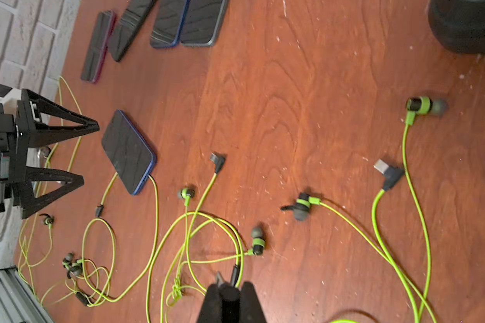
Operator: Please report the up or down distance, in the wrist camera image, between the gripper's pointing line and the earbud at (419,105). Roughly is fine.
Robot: up: 30 millimetres
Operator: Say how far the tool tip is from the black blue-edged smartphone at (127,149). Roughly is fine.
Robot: approx. 368 millimetres
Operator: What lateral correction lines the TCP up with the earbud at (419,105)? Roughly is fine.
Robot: right: 137 millimetres
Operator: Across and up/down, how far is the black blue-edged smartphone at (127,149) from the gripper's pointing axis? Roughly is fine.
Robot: left: 171 millimetres and down: 97 millimetres
